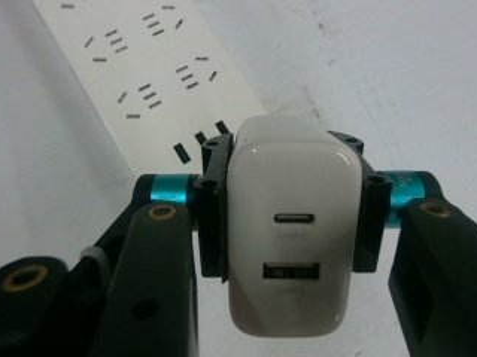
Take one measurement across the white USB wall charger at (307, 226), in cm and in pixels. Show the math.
Real size ≈ 3.4 cm
Edges: (230, 226), (357, 226)
Size in the image = 357 − 230 = 127 px
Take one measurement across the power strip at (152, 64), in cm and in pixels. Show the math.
Real size ≈ 8.6 cm
Edges: (92, 100), (211, 30)
Size in the image = √((211 − 92)² + (100 − 30)²) = 138 px
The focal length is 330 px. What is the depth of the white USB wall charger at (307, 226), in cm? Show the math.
Depth = focal length × real size / size in the image = 330 × 3.4 / 127 = 8.8 cm
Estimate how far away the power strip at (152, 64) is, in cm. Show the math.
Depth = focal length × real size / size in the image = 330 × 8.6 / 138 = 20.6 cm
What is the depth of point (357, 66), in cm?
25.0
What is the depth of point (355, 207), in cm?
8.5
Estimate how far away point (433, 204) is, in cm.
8.0
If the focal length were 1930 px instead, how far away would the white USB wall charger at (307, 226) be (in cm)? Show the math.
Depth = focal length × real size / size in the image = 1930 × 3.4 / 127 = 51.7 cm
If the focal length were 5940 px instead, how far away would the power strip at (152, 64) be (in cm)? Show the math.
Depth = focal length × real size / size in the image = 5940 × 8.6 / 138 = 370.2 cm
